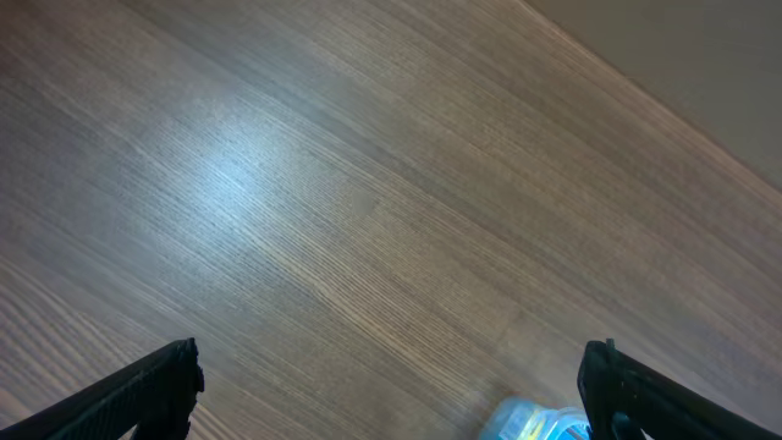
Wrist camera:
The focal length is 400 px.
If the gripper moves 100 mm in the direction it points, is it still short of the bottle at (522, 421), or not?
A. Yes
B. No
A.
What left-right and up-down translation of the end effector aligns it with the bottle at (522, 421), leaving depth alone?
A. right by 114 mm; up by 238 mm
B. left by 114 mm; up by 238 mm
C. left by 114 mm; down by 238 mm
D. right by 114 mm; down by 238 mm
D.
